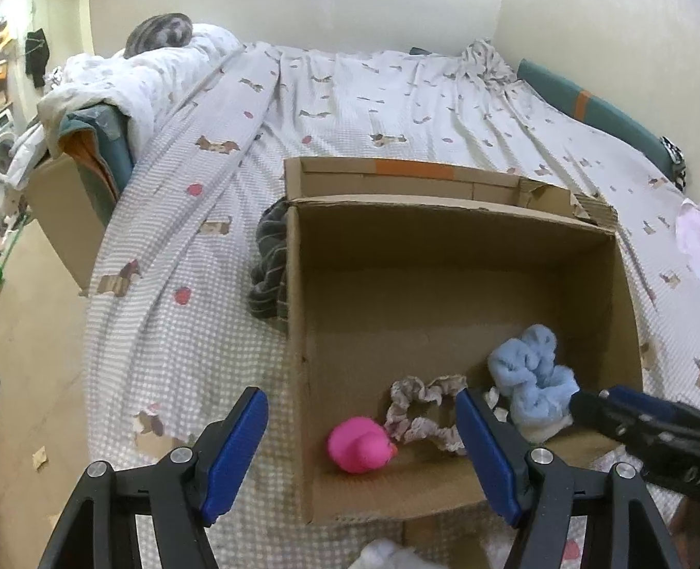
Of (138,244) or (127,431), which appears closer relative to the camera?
(127,431)

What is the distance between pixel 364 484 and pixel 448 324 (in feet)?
0.508

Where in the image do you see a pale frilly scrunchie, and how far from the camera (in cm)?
[418, 427], 22.4 cm

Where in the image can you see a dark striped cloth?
(269, 270)

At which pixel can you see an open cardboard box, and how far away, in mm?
(295, 316), 167 mm

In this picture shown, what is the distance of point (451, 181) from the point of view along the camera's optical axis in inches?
14.30

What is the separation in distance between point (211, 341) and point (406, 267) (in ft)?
0.645

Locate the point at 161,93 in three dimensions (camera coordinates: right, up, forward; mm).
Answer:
(-357, 368, 443)

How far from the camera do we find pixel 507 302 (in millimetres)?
287

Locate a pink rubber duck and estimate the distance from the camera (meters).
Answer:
(359, 443), 0.205 meters

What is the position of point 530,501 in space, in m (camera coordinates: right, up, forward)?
(0.044, -0.052, 0.054)

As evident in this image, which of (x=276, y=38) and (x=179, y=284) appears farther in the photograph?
(x=276, y=38)

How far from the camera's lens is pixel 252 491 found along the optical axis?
18.7 centimetres

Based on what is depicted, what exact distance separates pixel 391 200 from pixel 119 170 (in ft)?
1.379

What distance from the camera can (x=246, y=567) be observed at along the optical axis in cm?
15.4

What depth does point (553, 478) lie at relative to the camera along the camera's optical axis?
0.186 feet

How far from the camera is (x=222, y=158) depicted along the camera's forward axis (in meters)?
0.450

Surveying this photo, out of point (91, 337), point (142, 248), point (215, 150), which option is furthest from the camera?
point (215, 150)

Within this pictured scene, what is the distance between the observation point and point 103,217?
0.395m

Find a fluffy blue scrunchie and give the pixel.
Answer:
(529,373)

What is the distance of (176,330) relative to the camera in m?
0.282

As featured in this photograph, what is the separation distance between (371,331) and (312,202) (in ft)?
0.419
